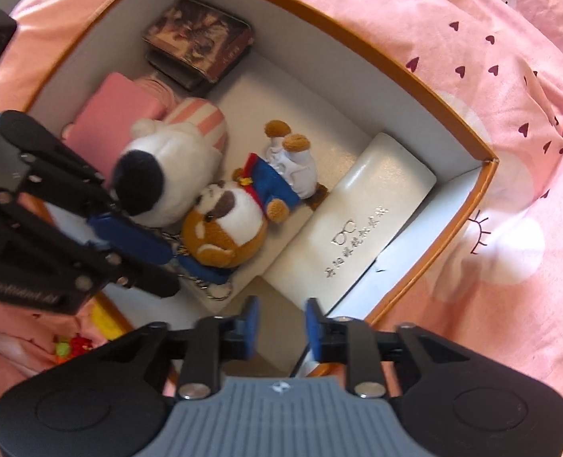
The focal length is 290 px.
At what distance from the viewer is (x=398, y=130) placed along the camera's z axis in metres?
0.181

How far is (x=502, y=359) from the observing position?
11.7 cm

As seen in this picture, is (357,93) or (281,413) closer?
(281,413)

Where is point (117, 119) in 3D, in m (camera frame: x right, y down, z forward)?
(-0.152, -0.100, 0.230)

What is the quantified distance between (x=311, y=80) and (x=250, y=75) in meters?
0.066

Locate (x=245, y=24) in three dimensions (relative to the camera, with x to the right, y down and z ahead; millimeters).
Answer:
(-29, -168, 201)

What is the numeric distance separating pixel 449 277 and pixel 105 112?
0.325 m

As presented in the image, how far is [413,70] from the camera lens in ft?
0.541

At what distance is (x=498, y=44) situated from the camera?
14.3cm

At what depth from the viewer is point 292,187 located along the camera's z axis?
203mm

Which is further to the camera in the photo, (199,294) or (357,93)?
(199,294)

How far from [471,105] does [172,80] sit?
254 mm

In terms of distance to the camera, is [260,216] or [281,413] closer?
[281,413]

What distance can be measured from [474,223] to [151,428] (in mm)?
214

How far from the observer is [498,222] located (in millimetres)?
166

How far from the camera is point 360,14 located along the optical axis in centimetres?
17.7

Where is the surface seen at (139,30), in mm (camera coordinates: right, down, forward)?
(-139, -193, 216)

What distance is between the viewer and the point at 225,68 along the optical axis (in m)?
0.233

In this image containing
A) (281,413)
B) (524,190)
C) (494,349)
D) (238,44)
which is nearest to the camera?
(281,413)

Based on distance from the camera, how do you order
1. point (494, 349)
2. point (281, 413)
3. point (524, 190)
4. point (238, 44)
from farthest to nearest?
point (238, 44), point (524, 190), point (494, 349), point (281, 413)

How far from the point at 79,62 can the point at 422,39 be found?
0.295m

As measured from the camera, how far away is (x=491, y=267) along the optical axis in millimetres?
153

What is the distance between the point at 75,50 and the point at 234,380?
0.291 metres
